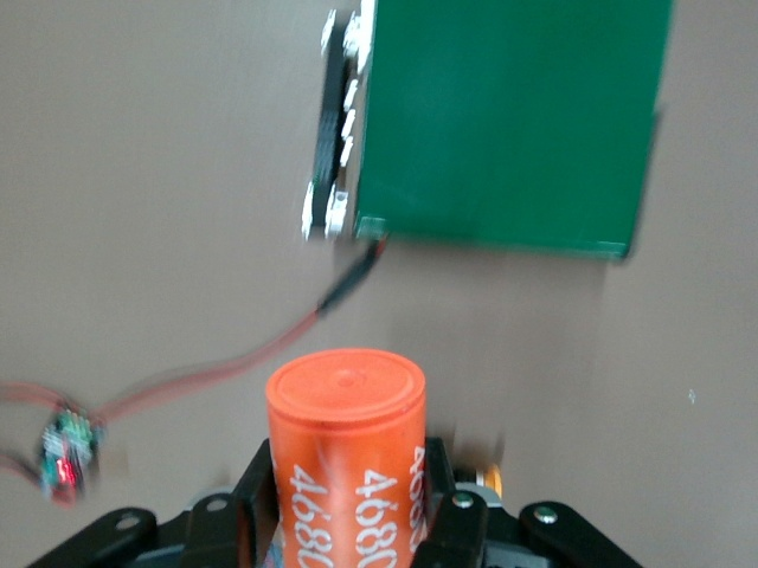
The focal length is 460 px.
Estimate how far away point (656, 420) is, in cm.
33.6
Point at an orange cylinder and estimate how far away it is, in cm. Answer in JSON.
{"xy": [346, 407], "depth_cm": 11.9}
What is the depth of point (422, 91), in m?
0.236
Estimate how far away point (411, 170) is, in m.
0.244
